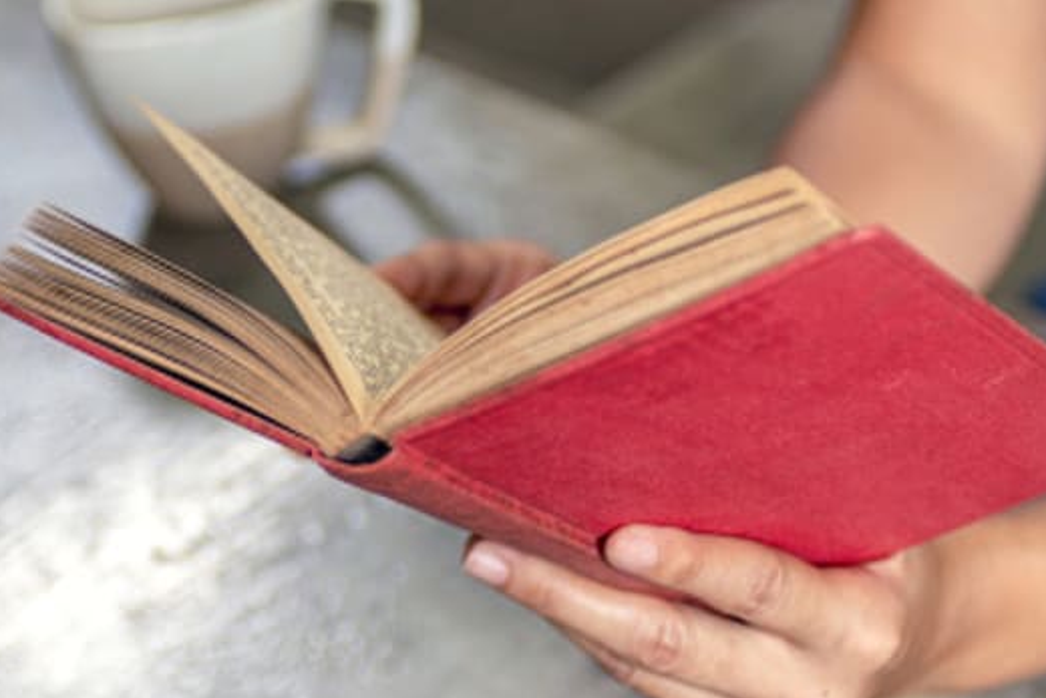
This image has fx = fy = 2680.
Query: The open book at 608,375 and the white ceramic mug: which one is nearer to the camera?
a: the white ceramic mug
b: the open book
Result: b
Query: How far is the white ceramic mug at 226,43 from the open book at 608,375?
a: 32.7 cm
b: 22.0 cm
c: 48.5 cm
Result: a
